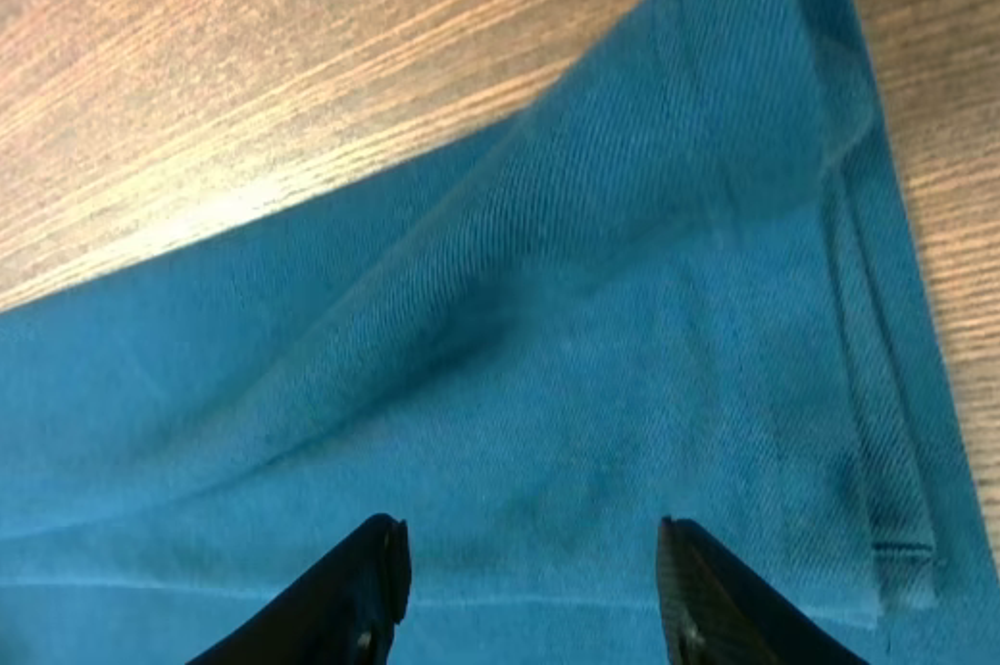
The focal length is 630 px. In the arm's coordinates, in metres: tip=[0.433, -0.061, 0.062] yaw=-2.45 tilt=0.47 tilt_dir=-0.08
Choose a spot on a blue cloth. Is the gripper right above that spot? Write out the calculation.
Blue cloth: at (574, 335)
Where the gripper would land: (628, 424)
Offset right in the picture: about -0.015 m
Offset up in the picture: about 0.023 m
Picture right, in the arm's axes = (cos(yaw), sin(yaw)) = (cos(-2.45), sin(-2.45)) = (-0.770, -0.638)
Picture up, in the arm's axes = (-sin(yaw), cos(yaw)) = (0.638, -0.770)
Move = offset right * picture right + offset up * picture up = -0.015 * (-0.770, -0.638) + 0.023 * (0.638, -0.770) = (0.026, -0.008) m
Goal = tip + move = (0.433, -0.061) + (0.026, -0.008) = (0.459, -0.069) m
Distance to move = sqrt(0.026^2 + (-0.008)^2) = 0.027 m
Lined up (within 0.02 m)? 0.027 >= 0.02, so no
